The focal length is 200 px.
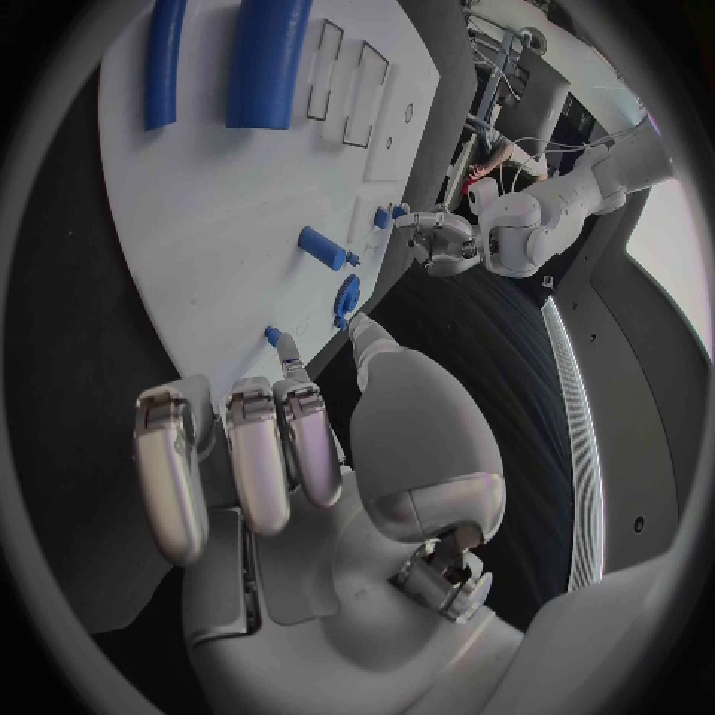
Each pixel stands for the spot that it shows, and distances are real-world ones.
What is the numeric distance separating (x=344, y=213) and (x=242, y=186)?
0.130 metres

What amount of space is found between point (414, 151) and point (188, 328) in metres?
0.358

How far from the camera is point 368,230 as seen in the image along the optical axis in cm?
25.9

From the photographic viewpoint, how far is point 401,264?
2.077ft

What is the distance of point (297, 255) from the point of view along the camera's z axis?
0.159 m

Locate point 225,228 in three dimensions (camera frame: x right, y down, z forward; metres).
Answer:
(-0.075, -0.061, 0.098)

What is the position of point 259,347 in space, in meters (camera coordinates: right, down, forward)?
(-0.084, -0.006, 0.173)

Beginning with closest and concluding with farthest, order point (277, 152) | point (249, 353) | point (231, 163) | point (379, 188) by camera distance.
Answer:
point (231, 163)
point (277, 152)
point (249, 353)
point (379, 188)

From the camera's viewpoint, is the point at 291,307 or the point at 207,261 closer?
the point at 207,261

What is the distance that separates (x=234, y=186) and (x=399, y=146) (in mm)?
226

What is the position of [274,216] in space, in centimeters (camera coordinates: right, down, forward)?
(-5.3, -7.8, 12.2)

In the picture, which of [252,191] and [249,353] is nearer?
[252,191]

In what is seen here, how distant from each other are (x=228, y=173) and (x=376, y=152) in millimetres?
164

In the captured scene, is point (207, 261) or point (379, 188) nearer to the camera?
point (207, 261)

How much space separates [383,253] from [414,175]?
14.9 centimetres

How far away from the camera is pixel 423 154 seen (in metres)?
0.309

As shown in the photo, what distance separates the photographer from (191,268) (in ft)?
0.288

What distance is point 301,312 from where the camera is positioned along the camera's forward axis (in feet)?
0.690

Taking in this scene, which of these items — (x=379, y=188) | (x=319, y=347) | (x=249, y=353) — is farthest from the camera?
(x=319, y=347)

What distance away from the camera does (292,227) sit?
140mm

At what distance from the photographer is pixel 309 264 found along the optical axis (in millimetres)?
180

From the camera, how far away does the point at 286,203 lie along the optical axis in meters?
0.129

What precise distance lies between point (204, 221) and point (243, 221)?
2.6 centimetres
